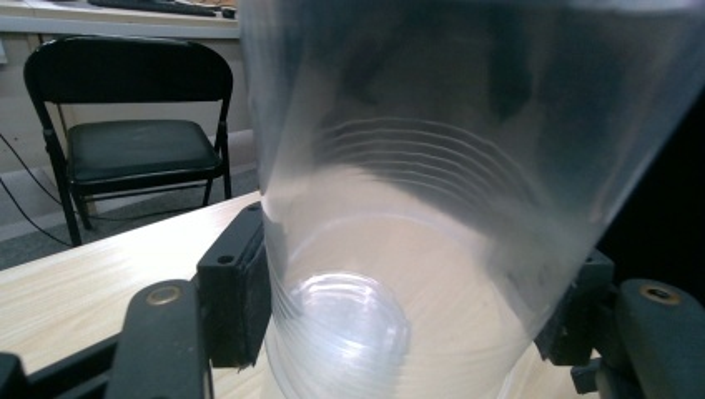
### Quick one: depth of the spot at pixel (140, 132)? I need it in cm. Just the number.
115.6

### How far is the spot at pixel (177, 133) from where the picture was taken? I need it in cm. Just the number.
119.8

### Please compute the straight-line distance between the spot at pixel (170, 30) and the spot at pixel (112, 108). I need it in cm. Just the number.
35.3

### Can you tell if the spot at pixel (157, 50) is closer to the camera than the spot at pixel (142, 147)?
Yes

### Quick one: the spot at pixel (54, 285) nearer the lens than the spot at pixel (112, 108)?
Yes

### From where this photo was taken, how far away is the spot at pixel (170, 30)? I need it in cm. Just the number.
119.1

